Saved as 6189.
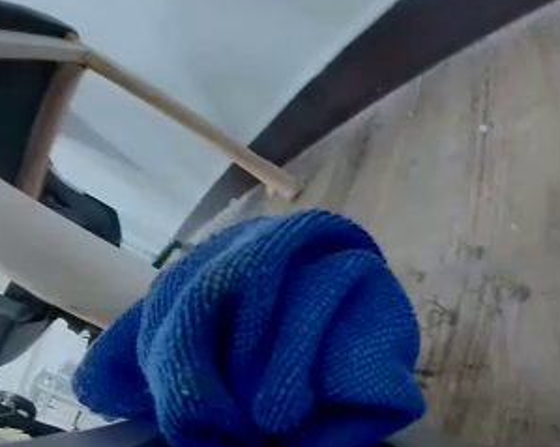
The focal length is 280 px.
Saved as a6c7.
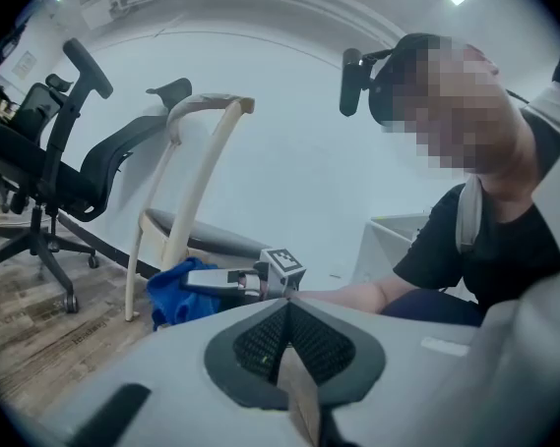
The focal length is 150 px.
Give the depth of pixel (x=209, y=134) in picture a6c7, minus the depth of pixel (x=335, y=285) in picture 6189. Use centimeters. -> 69.9 centimeters
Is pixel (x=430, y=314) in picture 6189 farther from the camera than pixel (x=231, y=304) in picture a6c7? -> no
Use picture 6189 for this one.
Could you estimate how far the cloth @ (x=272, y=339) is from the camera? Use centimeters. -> approximately 6.8 centimeters
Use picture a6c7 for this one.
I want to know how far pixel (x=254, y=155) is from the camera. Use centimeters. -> approximately 80.8 centimeters
